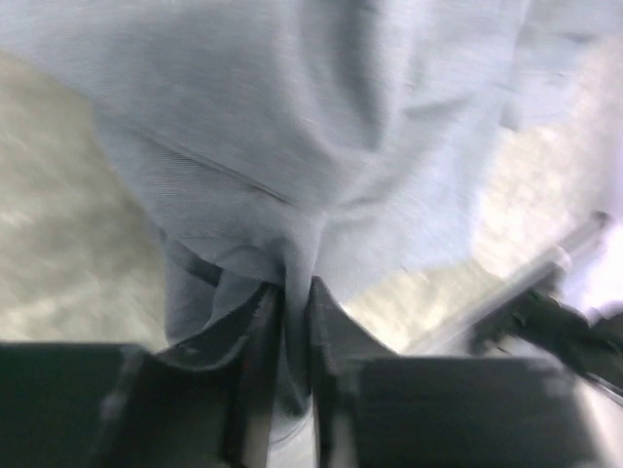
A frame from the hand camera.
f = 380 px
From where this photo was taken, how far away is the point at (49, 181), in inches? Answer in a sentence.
The point at (49, 181) sits 5.9 inches from the camera.
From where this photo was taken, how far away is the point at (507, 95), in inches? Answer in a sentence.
The point at (507, 95) sits 12.8 inches from the camera.
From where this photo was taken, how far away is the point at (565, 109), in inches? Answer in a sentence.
The point at (565, 109) sits 15.7 inches from the camera.
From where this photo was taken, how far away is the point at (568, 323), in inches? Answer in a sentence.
The point at (568, 323) sits 16.9 inches from the camera.
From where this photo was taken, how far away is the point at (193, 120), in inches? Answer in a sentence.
The point at (193, 120) sits 6.1 inches from the camera.
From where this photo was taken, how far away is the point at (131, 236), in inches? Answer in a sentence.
The point at (131, 236) sits 6.9 inches from the camera.
